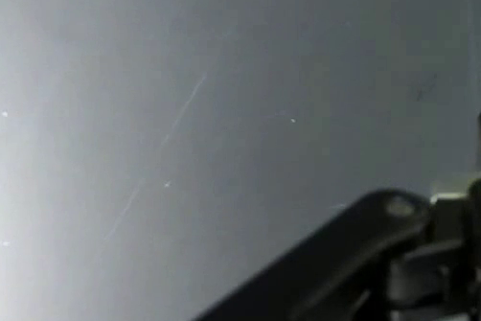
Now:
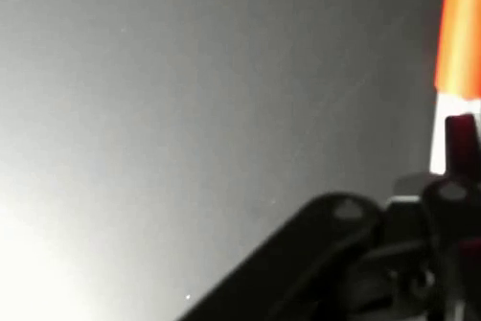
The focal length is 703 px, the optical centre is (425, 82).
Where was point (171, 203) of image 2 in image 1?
out of view
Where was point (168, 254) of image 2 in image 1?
out of view
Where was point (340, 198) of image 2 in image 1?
on the gripper
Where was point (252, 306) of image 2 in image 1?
on the gripper
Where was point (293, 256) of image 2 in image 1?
on the gripper
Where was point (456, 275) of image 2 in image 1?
on the gripper
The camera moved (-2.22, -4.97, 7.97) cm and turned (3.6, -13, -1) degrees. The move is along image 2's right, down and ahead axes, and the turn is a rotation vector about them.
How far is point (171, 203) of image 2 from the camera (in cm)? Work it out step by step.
Match in image 1: out of view, so can't triangulate
Estimated depth ≈ 25.4 cm
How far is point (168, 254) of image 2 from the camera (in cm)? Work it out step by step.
Match in image 1: out of view, so can't triangulate
Estimated depth ≈ 26.3 cm
